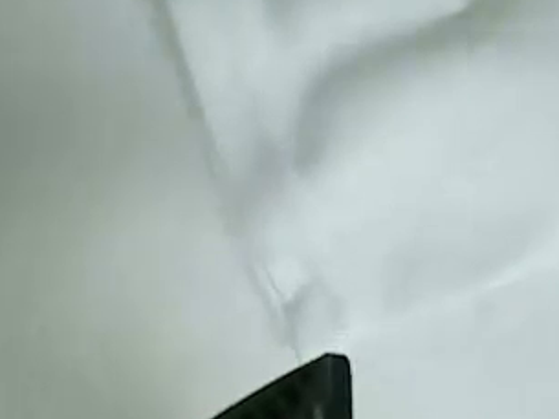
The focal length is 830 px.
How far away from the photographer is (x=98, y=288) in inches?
8.18

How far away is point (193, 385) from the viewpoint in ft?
0.702

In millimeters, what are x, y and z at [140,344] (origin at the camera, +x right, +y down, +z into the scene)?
(-35, 34, 212)

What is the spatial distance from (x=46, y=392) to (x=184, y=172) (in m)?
0.069

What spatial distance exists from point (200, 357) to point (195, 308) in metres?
0.014

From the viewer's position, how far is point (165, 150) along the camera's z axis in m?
0.196

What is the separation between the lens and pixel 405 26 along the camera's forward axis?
183mm

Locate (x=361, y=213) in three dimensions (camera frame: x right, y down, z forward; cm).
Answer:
(2.0, 0.1, 19.7)

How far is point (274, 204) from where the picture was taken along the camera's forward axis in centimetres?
19.8

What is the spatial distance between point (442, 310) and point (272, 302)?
4.2 cm

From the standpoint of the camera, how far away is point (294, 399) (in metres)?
0.118

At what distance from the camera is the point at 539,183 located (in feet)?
0.626

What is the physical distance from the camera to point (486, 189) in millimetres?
192

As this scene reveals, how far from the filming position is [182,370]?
0.698 feet

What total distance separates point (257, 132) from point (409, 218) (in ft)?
0.134

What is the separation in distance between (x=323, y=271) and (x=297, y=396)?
8.4cm

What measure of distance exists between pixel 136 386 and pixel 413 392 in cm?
7.1

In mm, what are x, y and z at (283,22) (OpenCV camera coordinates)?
(1, -41, 185)
